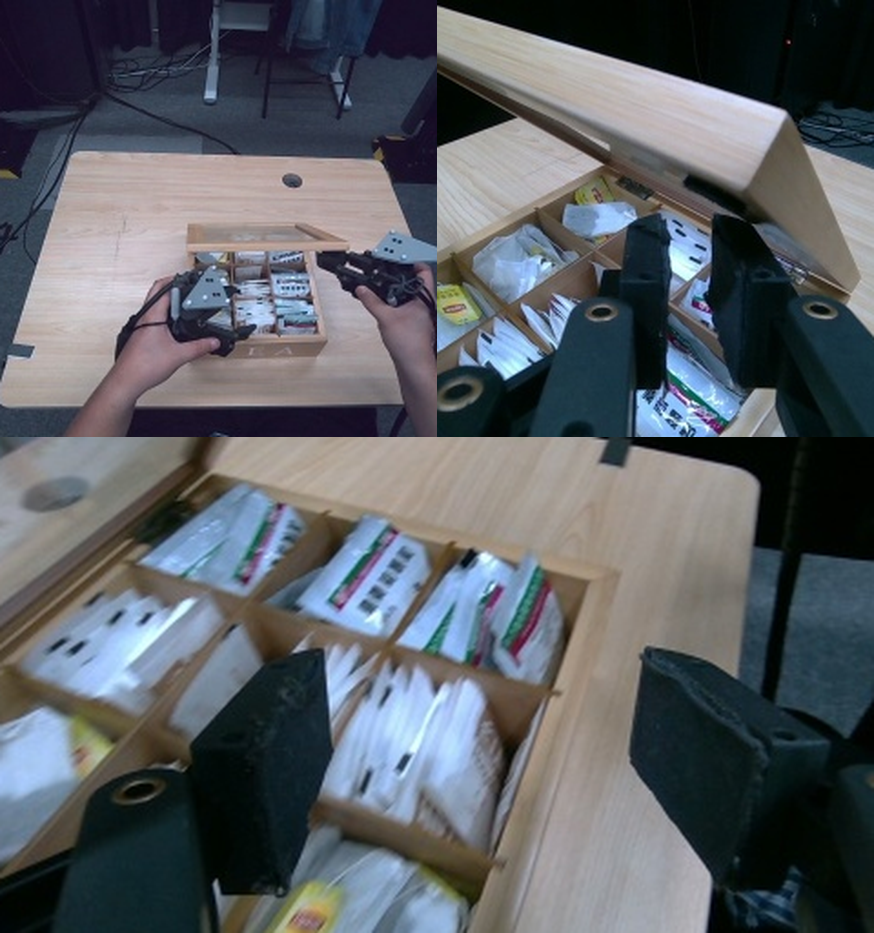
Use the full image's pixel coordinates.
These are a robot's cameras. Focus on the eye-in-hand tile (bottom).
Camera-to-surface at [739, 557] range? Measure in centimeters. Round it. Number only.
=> 36
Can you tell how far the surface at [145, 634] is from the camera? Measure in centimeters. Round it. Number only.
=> 23
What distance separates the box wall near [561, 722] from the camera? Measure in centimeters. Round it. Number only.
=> 19
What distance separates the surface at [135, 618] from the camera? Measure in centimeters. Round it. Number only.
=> 24
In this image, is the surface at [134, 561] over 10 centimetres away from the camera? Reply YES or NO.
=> YES
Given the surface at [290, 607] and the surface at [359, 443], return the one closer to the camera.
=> surface at [290, 607]
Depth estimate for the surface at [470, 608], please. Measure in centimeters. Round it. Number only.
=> 23
